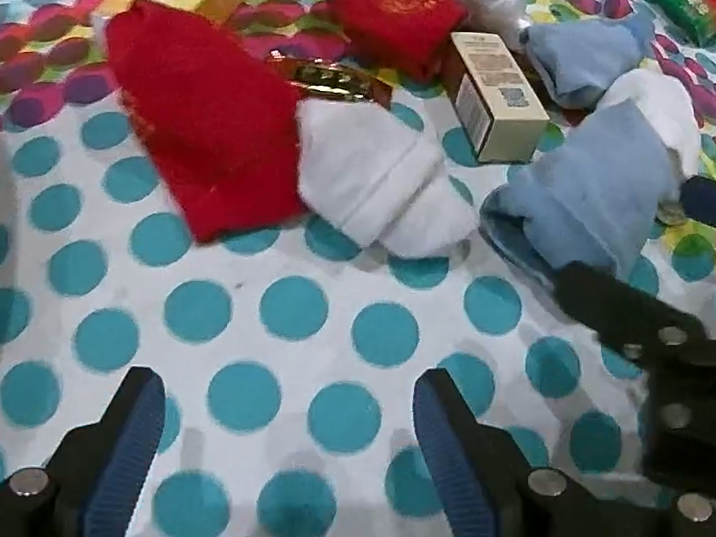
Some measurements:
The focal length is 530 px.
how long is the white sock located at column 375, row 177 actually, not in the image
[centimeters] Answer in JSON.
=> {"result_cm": 6.9}
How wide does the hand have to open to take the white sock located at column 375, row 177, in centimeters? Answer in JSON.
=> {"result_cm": 4.3}
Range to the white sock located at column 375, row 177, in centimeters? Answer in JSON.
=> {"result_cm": 17.6}
